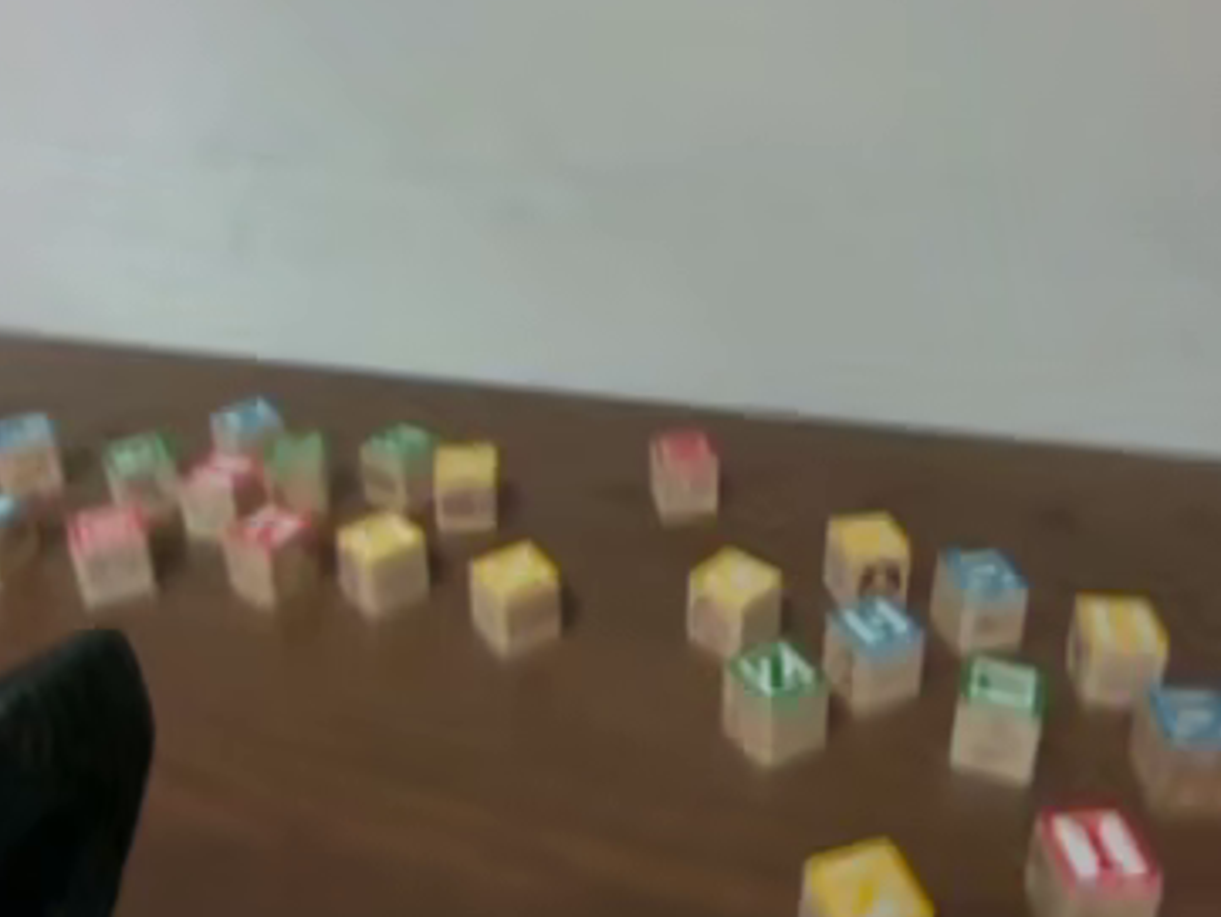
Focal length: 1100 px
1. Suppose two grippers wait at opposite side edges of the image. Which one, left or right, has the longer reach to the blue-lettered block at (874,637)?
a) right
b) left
b)
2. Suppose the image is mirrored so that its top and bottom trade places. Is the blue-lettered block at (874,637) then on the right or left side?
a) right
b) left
a)
